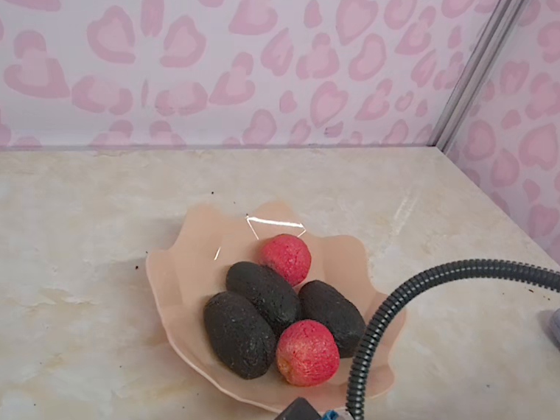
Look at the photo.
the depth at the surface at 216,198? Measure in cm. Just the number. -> 64.9
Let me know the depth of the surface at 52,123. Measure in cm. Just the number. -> 65.1
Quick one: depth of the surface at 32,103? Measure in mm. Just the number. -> 625
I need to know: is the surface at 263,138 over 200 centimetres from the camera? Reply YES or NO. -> NO
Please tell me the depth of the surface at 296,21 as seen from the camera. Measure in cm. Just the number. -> 73.2
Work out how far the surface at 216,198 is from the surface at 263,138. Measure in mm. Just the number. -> 207
